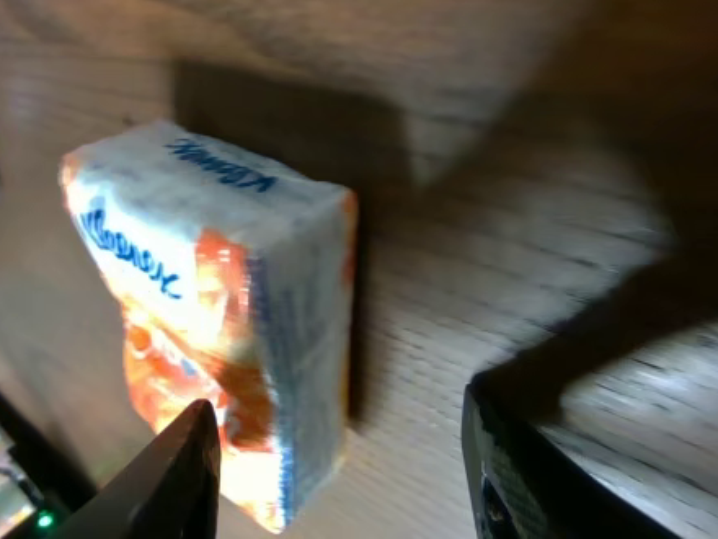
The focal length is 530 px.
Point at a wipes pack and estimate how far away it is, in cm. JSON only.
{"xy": [221, 236], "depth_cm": 7.5}
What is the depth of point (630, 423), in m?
0.077
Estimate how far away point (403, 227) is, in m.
0.088
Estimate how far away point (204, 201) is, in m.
0.082
